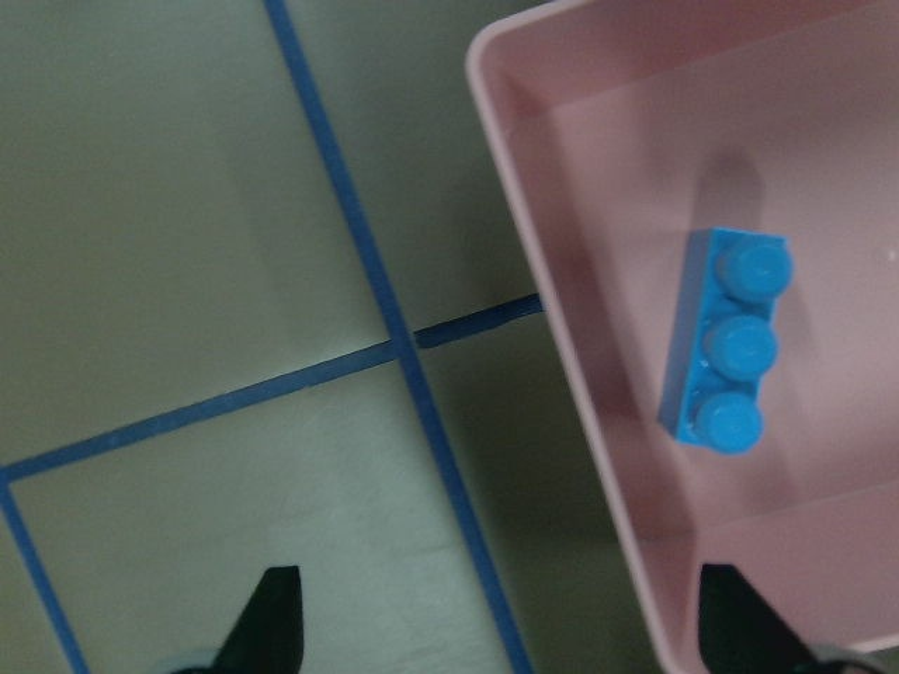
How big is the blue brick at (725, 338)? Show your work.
Real span ~ 9.6 cm
Opposite edges: (707, 445), (744, 232)
Span in pixels = sqrt((744 - 707)**2 + (445 - 232)**2) = 216 px
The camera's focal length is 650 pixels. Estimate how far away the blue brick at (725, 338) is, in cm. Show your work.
Distance = focal length * real span / span in pixels = 650 * 9.6 / 216 = 28.9 cm
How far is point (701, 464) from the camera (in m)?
0.332
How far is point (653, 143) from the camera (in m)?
0.316
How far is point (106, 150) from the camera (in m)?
0.336
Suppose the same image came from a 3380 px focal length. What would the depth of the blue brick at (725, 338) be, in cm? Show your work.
Distance = focal length * real span / span in pixels = 3380 * 9.6 / 216 = 150.2 cm
